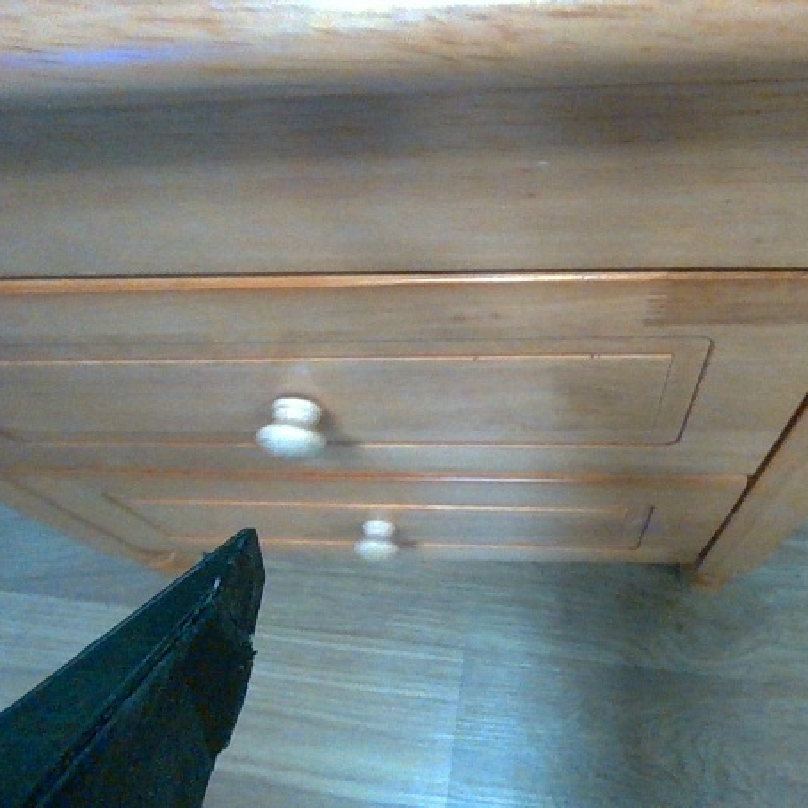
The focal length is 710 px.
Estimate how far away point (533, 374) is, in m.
0.232
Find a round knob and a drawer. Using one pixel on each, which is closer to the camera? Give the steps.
Round knob: at (292, 438), depth ≈ 25.1 cm
Drawer: at (664, 522), depth ≈ 37.2 cm
Comparison: 25.1 < 37.2
Closer: round knob
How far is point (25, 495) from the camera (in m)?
0.382
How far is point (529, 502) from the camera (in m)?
0.351
